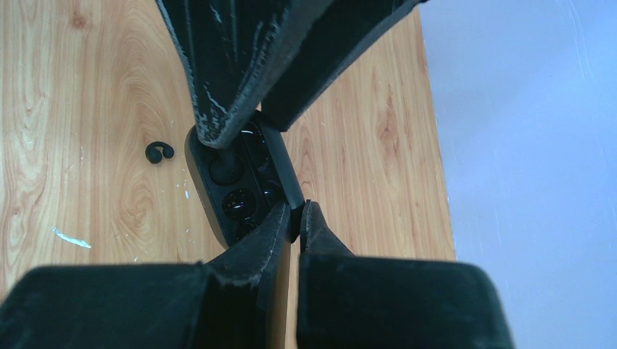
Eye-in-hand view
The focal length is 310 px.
<question>Given 30cm, is the black case at (240, 199) nearer the camera than that? (Y/N)</question>
<answer>Y</answer>
<question>is point (133, 153) closer than 20cm to the camera
(Y/N)</question>
<answer>N</answer>
<question>So how far away from us is point (70, 30) in this picture? Give it in centimetres.</question>
<answer>around 29.9cm</answer>
<question>Compared with point (20, 242), is point (488, 100) farther from the camera? (Y/N)</question>
<answer>Y</answer>
<question>does the camera sit more than 10cm from point (35, 116)
(Y/N)</question>
<answer>Y</answer>
